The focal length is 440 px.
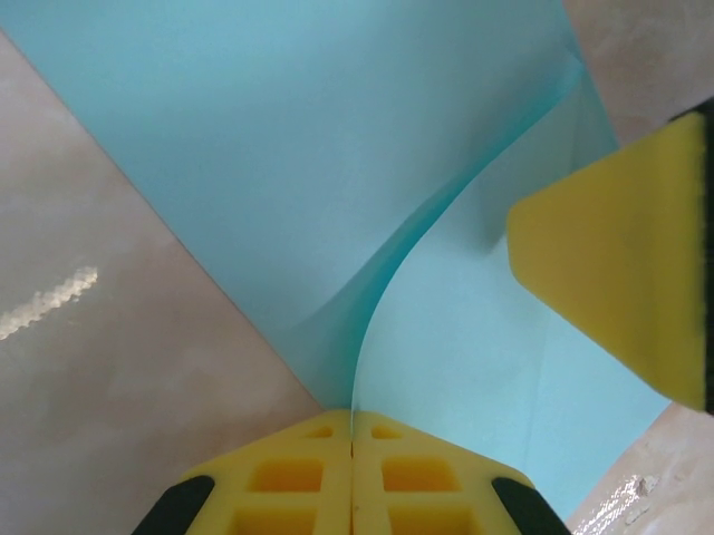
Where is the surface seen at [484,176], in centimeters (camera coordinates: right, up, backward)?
(3.0, 2.1, -9.8)

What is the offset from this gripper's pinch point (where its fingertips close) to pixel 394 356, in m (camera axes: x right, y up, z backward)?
(0.009, 0.016, -0.003)

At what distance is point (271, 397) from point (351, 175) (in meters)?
0.047

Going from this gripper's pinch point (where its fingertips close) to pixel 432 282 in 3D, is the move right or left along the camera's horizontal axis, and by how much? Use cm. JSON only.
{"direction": "right", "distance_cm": 1.7}

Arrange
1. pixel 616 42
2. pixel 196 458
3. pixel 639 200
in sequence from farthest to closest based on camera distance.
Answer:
1. pixel 616 42
2. pixel 196 458
3. pixel 639 200

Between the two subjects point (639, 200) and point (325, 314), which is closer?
point (639, 200)

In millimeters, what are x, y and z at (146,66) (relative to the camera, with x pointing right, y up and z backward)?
(-33, 34, -72)

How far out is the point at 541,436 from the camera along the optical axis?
0.116m

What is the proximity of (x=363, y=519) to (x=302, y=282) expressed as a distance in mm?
45

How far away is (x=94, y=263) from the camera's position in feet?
0.241

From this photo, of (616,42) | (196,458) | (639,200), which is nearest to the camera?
(639,200)

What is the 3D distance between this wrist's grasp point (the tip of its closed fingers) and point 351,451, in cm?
2.3

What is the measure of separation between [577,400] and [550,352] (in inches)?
0.74

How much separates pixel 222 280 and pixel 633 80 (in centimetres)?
11.0

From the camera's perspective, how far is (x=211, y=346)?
0.082 metres

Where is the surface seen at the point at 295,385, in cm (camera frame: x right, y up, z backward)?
(-1.1, -2.3, -9.0)

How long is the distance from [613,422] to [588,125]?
0.084 metres

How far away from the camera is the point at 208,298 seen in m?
0.081

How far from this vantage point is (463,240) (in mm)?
98

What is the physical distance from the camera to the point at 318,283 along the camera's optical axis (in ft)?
0.289

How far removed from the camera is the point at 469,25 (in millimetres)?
91

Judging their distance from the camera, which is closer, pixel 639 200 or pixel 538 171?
pixel 639 200

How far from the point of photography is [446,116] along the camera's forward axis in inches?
3.63

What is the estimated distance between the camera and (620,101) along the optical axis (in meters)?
0.109

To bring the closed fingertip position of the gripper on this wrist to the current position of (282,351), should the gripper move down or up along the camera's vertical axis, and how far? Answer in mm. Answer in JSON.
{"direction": "up", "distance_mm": 18}
